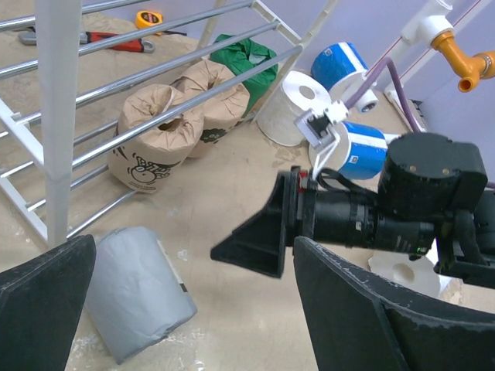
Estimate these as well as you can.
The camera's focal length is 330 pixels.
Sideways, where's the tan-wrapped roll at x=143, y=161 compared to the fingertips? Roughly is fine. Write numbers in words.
Eight centimetres to the left
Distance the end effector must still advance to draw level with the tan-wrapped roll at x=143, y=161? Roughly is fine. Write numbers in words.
Twenty-two centimetres
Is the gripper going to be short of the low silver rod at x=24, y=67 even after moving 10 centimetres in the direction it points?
Yes
